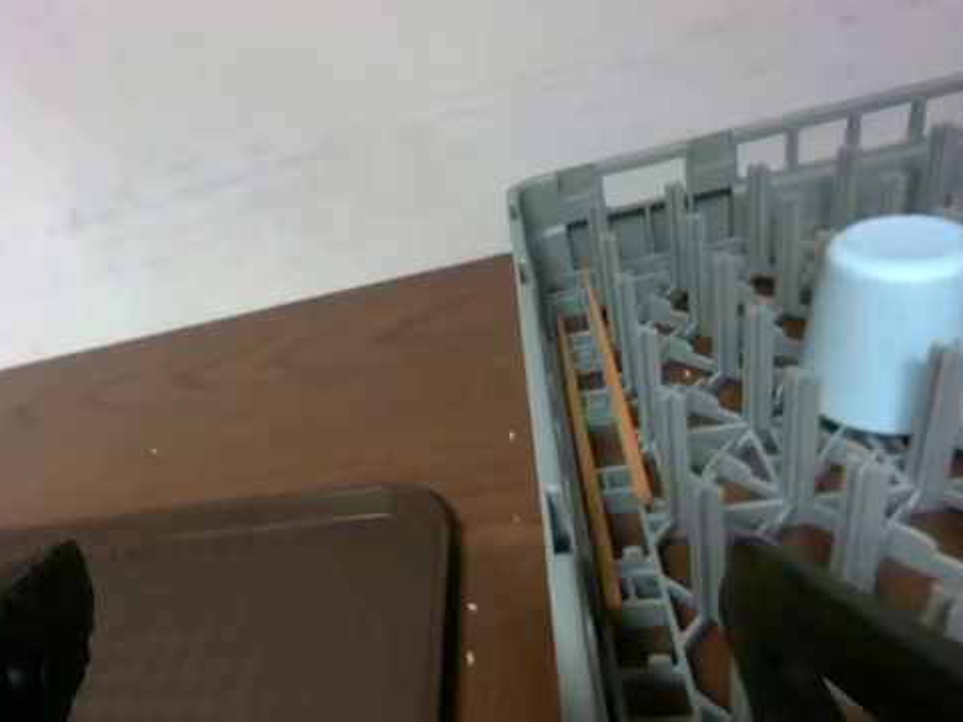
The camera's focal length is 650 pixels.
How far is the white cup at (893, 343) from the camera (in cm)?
30.1
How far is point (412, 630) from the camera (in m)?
0.326
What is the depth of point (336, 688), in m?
0.312
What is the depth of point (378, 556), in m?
0.370
